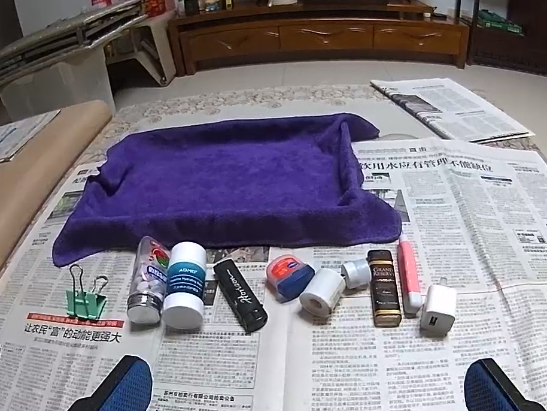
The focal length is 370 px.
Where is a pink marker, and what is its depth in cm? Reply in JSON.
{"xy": [412, 295], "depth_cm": 30.0}
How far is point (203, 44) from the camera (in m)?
1.906
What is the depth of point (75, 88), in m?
1.263
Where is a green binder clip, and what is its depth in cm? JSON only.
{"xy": [86, 306], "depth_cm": 31.9}
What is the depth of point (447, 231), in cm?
37.4
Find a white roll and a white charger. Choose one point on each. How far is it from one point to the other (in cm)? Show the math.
White roll: pixel (319, 298), depth ≈ 29.1 cm
White charger: pixel (438, 314), depth ≈ 27.6 cm
Gap in the image plane ≈ 9.5 cm
Depth gap = 29.1 − 27.6 = 1.5 cm
Total distance = √(gap in the image plane² + depth gap²) = √(9.5² + 1.5²) = 9.6 cm
